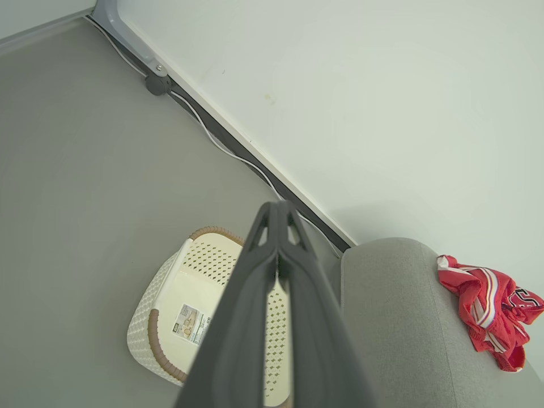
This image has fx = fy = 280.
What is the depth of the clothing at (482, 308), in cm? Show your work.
Physical span ≈ 12.4 cm
Opposite edges: (468, 330), (506, 275)
Span in the image = √((506 - 468)² + (330 - 275)²) = 67 px
Distance from the camera = focal length × physical span / span in the image = 280 × 12.4 / 67 = 51.8 cm
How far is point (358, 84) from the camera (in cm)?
55.8
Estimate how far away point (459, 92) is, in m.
0.527
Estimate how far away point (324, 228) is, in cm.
85.3
